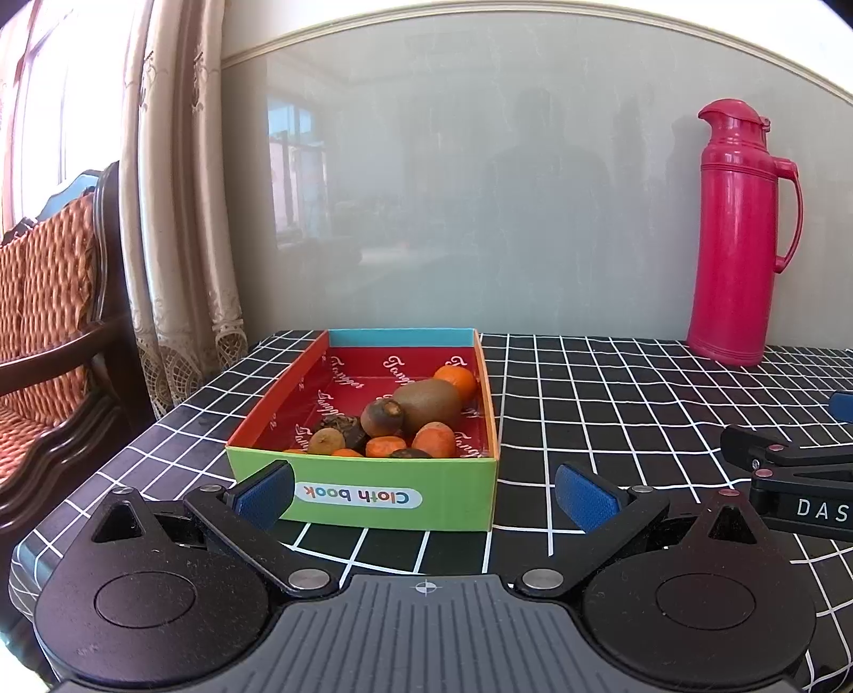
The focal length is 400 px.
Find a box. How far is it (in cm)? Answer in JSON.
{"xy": [345, 369], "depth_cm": 45.1}
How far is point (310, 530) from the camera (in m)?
0.237
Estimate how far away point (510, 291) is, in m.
0.599
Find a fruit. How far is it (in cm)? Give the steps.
Pixel: (383, 415)
Opposite edges: (360, 419), (403, 414)
Apparent size = √((403 − 360)² + (419 − 414)²) = 43 px
Real size ≈ 3.3 cm
Depth = focal length × real size ÷ apparent size = 400 × 3.3 ÷ 43 = 30.7 cm
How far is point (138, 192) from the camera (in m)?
0.483
